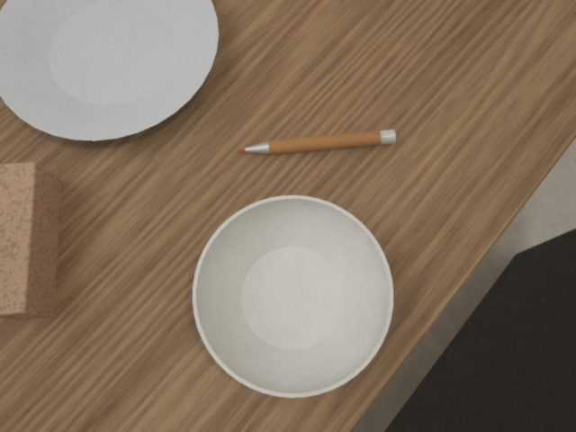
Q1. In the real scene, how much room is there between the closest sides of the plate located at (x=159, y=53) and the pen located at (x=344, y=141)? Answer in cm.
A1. 5.2

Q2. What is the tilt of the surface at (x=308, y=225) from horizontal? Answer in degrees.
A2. 47

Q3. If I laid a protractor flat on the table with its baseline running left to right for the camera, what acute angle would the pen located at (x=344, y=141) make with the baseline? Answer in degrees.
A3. 6

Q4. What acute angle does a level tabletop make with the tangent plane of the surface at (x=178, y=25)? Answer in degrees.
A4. 24

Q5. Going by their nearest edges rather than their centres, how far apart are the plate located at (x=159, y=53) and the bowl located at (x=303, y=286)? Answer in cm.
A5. 9.8

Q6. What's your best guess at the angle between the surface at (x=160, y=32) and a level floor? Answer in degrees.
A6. 0

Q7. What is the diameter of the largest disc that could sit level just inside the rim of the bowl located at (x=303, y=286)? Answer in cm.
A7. 12.3

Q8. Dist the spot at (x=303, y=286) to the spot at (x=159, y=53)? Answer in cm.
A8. 22.5

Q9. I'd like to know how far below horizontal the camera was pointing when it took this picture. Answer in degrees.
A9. 73

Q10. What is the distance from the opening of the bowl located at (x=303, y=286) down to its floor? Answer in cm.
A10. 3.4

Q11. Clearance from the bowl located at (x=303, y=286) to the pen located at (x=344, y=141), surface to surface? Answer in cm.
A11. 5.2

